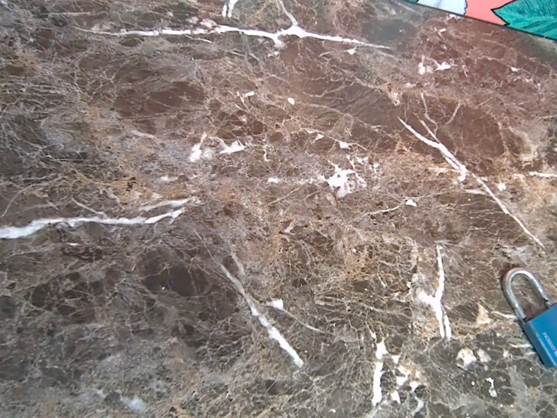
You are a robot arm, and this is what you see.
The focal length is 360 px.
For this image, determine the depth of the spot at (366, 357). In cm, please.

24.0

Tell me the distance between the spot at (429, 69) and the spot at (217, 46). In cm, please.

21.8

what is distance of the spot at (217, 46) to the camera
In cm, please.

34.9

